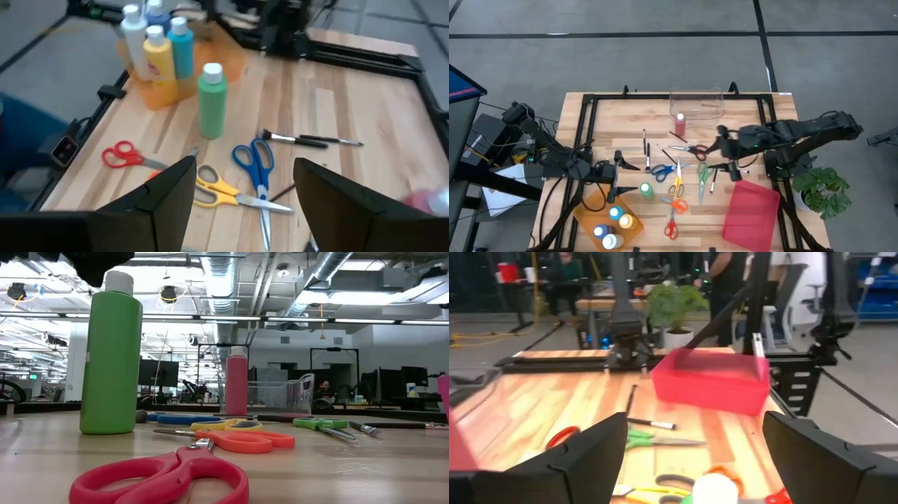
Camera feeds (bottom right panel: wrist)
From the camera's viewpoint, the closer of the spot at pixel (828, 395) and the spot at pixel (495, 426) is the spot at pixel (495, 426).
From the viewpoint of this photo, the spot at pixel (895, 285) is 3.81m away.
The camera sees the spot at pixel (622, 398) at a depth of 0.58m.
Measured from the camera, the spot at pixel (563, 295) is 4.20m away.
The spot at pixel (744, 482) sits 0.35m from the camera.
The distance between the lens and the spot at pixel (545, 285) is 4.03m.
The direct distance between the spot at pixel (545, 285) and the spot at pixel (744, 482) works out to 4.64m.
